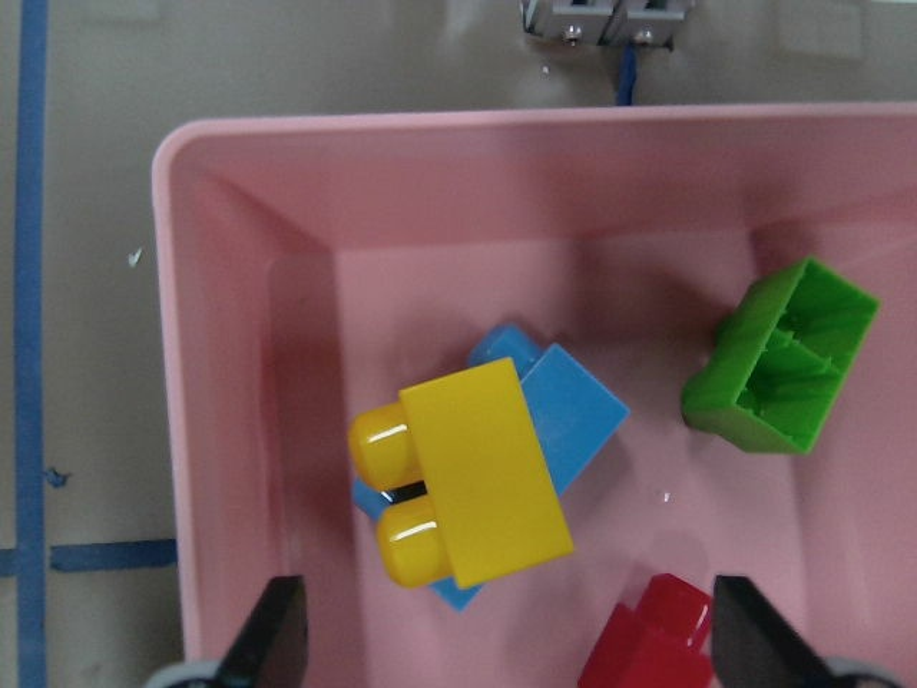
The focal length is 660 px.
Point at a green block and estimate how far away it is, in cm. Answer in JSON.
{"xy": [762, 340], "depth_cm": 25.8}
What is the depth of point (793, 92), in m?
0.318
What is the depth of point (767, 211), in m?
0.283
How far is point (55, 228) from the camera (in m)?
0.278
